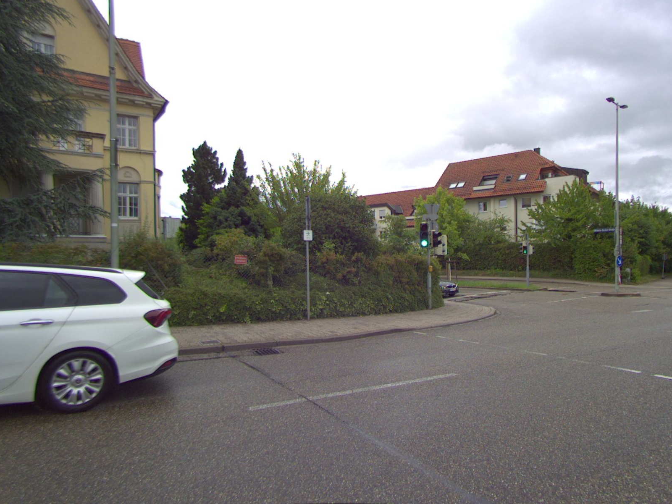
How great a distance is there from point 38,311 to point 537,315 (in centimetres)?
1235

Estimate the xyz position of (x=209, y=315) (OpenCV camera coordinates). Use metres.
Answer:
(-1.51, 0.72, 4.94)

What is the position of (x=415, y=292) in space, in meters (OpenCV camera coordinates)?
(2.67, 1.31, 13.92)

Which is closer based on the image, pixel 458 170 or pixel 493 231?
pixel 493 231

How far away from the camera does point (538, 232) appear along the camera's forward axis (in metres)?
36.4

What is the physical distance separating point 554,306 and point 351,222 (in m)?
8.29

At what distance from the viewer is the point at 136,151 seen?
2100 centimetres

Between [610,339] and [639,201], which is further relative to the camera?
[639,201]

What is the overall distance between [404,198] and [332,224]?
48979 mm

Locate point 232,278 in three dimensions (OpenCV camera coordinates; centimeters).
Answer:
(-279, 68, 1117)

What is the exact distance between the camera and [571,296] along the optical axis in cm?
1966

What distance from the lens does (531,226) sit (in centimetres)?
3779

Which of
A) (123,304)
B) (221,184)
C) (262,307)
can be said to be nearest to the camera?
(123,304)

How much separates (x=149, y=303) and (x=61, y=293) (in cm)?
82

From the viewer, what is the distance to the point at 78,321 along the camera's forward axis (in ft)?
13.8

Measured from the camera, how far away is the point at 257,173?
55.8 ft

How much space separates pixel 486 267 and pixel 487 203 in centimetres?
1037

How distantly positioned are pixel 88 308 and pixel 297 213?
30.1ft

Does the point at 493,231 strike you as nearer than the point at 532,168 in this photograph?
Yes

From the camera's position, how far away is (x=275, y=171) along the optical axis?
18.2 m

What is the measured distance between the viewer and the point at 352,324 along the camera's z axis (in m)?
9.74

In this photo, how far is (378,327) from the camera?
31.1 feet

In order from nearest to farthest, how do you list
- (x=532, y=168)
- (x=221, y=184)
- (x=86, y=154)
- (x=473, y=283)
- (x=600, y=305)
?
(x=600, y=305)
(x=86, y=154)
(x=221, y=184)
(x=473, y=283)
(x=532, y=168)
